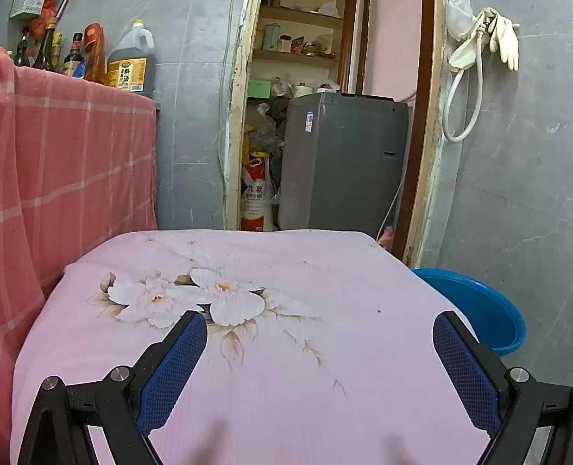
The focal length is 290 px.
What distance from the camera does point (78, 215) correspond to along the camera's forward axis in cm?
32.6

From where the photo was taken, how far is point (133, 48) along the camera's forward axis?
0.554 metres

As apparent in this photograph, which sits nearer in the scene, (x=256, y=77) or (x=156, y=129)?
(x=156, y=129)

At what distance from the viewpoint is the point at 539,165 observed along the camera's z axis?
22.58 inches

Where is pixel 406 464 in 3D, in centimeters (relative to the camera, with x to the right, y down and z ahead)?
(6.4, 13.3, 11.0)

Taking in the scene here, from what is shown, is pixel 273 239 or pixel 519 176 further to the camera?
pixel 519 176

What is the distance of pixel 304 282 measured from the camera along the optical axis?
1.010 feet

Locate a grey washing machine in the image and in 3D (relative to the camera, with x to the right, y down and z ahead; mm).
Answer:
(343,158), at (258, -338, 1251)

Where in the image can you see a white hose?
(479, 88)

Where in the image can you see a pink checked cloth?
(38,163)

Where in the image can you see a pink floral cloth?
(204, 297)

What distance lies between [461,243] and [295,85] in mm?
1565

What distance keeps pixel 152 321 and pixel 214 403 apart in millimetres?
103

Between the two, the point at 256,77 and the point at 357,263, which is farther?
the point at 256,77

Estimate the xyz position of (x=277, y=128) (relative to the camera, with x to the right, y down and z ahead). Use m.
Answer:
(-0.066, -0.641, 1.673)

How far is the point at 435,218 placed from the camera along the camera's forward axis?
1.017m

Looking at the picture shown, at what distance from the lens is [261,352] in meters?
0.200

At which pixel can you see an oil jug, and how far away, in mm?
(133,61), 562 mm

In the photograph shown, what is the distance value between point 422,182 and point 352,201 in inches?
15.87

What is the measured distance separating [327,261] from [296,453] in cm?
26.2

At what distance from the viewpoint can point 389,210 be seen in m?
1.388

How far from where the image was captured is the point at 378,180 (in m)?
1.335

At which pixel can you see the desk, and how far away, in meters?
(269, 408), 0.154 meters
